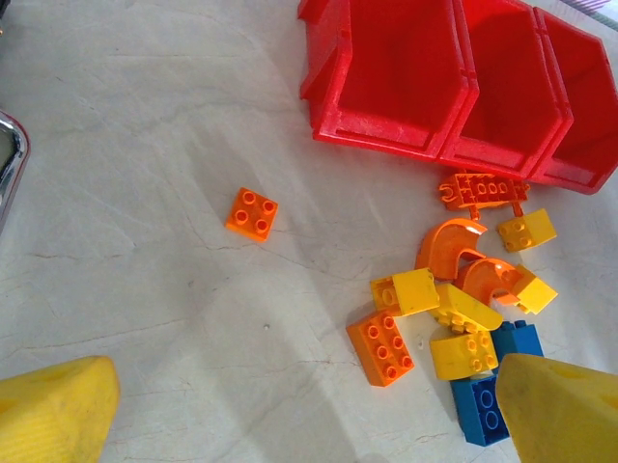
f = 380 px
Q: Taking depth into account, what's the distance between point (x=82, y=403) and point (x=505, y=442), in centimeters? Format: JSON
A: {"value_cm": 36.2}
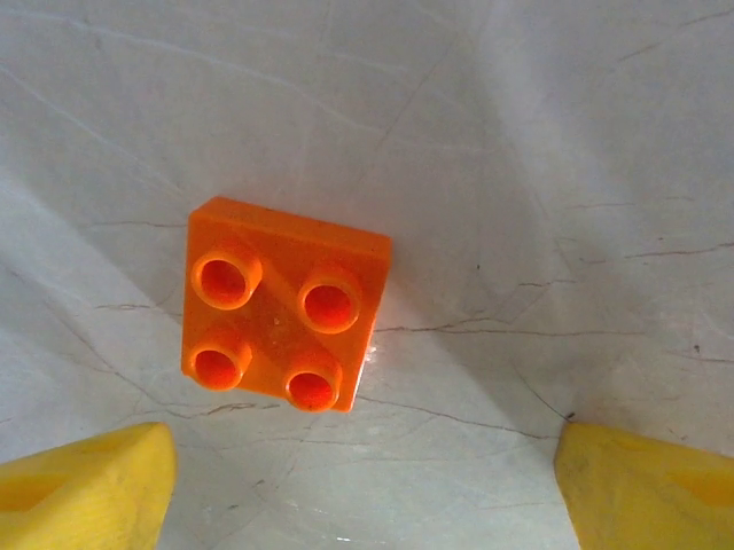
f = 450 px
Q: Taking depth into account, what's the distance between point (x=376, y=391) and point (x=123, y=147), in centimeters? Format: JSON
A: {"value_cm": 6.4}
